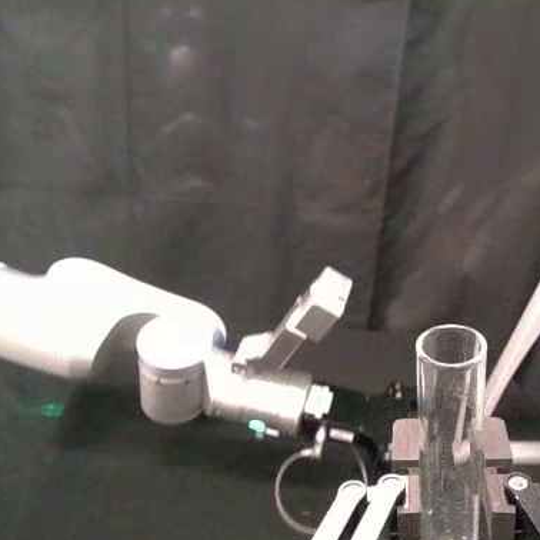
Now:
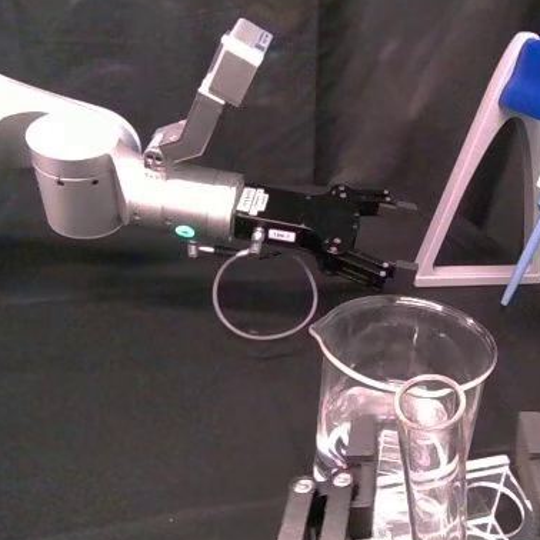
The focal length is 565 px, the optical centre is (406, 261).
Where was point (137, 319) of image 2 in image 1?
[204, 490]
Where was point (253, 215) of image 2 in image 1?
[318, 417]
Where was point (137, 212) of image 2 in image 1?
[219, 408]
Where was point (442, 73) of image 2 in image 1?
[495, 235]
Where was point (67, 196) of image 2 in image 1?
[162, 392]
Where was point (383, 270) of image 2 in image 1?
hidden
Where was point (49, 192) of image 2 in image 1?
[148, 385]
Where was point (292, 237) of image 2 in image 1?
[350, 438]
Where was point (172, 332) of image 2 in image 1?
[233, 508]
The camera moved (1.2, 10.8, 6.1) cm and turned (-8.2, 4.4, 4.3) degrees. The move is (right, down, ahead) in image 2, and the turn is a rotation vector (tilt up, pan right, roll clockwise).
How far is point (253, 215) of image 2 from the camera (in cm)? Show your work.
In image 1: (318, 417)
Lens distortion: small
Without the rotation = (318, 417) rotated by (8.2, -4.4, -4.3) degrees = (285, 342)
Parallax in y = 342 - 215 = 127 px
Pixels from centre = 342 - 261 = 81 px
Depth = (focal length * move down - pixels from centre * move ahead) / parallax = (565 * 10.8 - 81 * 6.1) / 127 = (6102 - 494.1) / 127 = 5607.9 / 127 = 44.2 cm
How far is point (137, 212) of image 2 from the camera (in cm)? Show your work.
In image 1: (219, 408)
Lens distortion: small
Without the rotation = (219, 408) rotated by (8.2, -4.4, -4.3) degrees = (184, 342)
Parallax in y = 342 - 212 = 130 px
Pixels from centre = 342 - 261 = 81 px
Depth = (focal length * move down - pixels from centre * move ahead) / parallax = (565 * 10.8 - 81 * 6.1) / 130 = (6102 - 494.1) / 130 = 5607.9 / 130 = 43.1 cm
